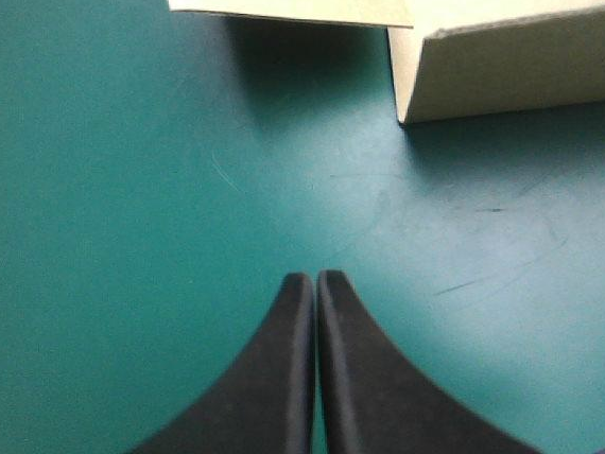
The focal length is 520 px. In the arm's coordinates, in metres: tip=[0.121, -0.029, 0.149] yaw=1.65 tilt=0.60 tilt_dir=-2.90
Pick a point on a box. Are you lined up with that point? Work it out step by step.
Box: at (498, 27)
Spot straight below the gripper: (336, 304)
Offset right in the image ≈ 0.049 m
Offset up in the image ≈ 0.069 m
Image right, in the arm's axes = (cos(yaw), sin(yaw)) = (cos(1.65), sin(1.65)) = (-0.079, 0.997)
Image up, in the arm's axes = (-sin(yaw), cos(yaw)) = (-0.997, -0.079)
Move = offset right · image right + offset up · image up = 0.049 · (-0.079, 0.997) + 0.069 · (-0.997, -0.079) = (-0.073, 0.043) m
New position = tip + move = (0.121, -0.029) + (-0.073, 0.043) = (0.048, 0.014) m
Length of the move = √((-0.073)² + 0.043²) = 0.085 m
Lined up (within 0.02 m)? 0.085 ≥ 0.02, so no
